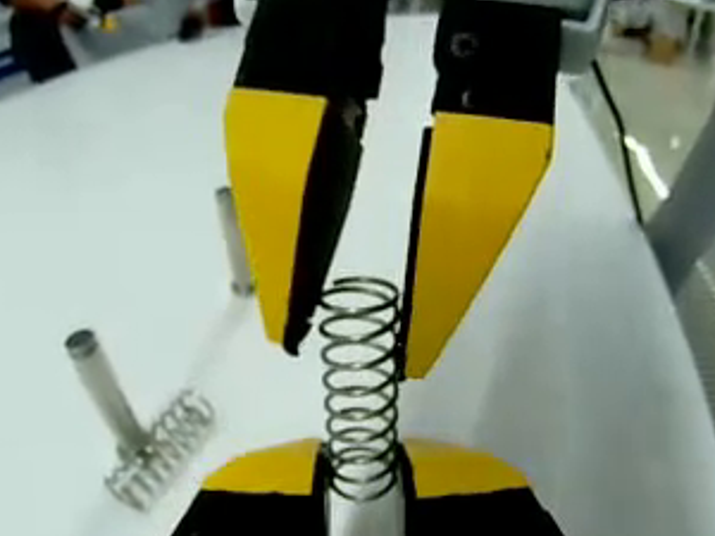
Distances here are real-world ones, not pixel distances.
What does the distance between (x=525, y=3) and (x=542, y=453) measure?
15.2 centimetres

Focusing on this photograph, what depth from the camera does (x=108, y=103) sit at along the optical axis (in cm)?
69.7

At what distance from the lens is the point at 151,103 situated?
66.4 cm

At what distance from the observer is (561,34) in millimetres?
78

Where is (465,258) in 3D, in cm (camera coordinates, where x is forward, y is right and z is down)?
(8.2, 1.8, -0.1)

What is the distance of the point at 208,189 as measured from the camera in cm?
38.4

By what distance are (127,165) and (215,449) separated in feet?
1.168

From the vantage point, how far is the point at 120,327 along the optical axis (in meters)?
0.241

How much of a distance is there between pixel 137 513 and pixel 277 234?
0.431ft

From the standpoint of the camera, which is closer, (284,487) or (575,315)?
(284,487)

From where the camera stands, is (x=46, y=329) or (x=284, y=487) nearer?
(x=284, y=487)

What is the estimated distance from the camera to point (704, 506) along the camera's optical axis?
0.440 ft

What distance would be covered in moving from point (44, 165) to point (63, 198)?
0.131 metres

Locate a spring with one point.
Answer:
[363, 370]

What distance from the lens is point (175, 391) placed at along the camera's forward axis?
206 mm

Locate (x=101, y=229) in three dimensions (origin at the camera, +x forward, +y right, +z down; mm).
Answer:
(333, -186, -24)

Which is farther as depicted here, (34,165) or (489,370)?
(34,165)

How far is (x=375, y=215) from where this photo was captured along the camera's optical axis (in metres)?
0.329
